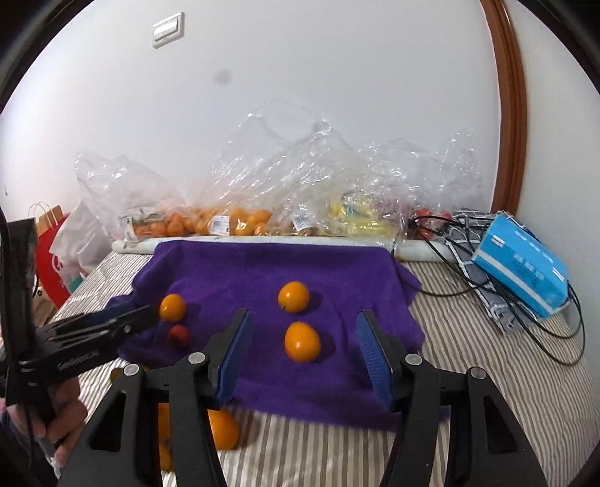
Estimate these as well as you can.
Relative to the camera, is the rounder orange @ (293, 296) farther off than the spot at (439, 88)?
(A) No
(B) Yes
(A)
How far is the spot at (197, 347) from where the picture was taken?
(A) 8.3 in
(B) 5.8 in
(A)
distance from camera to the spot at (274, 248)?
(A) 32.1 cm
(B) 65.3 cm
(A)
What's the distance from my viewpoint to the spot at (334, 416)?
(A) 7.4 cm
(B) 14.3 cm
(B)
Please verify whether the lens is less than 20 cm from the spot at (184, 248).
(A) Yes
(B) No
(B)
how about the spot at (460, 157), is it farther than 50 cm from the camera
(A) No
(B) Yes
(A)
